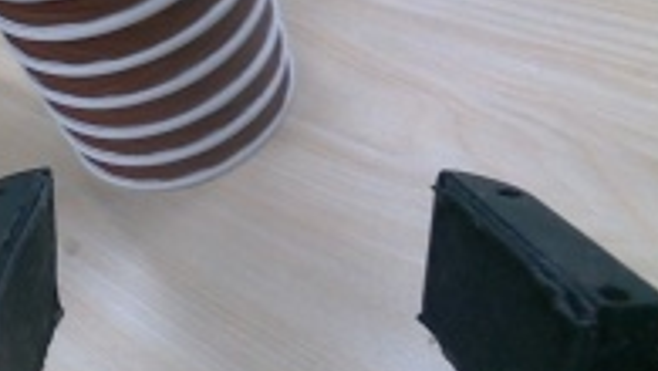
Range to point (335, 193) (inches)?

Maybe 9.3 in.

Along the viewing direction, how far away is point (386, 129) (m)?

Roughly 0.249 m.

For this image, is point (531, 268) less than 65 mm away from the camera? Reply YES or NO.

NO

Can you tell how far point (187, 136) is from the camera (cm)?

23.0 cm.

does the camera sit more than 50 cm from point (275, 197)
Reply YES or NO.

NO

